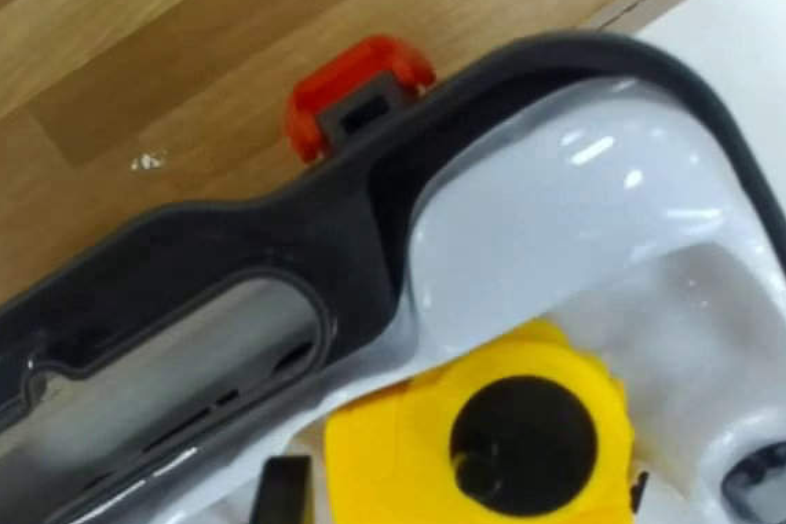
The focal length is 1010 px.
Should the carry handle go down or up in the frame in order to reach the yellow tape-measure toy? down
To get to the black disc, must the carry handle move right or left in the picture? right
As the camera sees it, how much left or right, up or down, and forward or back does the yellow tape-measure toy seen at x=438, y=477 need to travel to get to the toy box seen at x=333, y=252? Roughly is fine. 20 mm to the left, 43 mm up, 10 mm back
